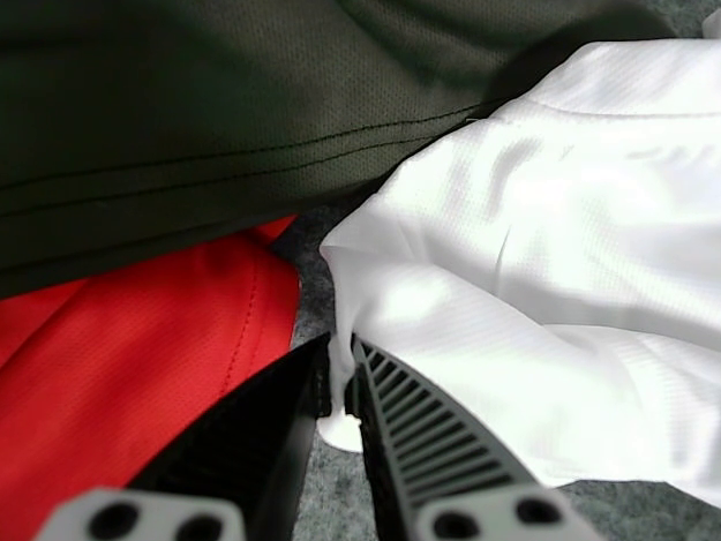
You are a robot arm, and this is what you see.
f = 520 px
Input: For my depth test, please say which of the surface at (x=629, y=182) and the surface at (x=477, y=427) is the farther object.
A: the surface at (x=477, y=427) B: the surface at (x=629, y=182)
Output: B
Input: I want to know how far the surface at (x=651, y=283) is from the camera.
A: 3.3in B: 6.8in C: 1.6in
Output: B
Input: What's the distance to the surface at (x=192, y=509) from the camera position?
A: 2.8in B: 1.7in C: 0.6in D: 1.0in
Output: A
